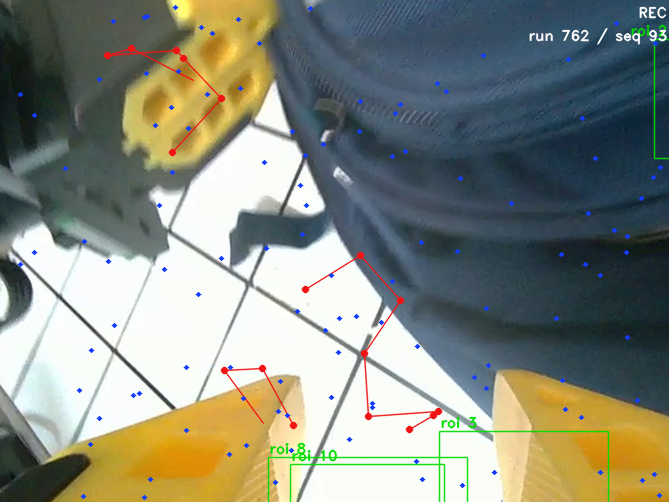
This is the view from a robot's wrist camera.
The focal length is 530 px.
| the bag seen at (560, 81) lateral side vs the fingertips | Right |
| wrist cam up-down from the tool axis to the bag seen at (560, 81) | Up: 0.049 meters |
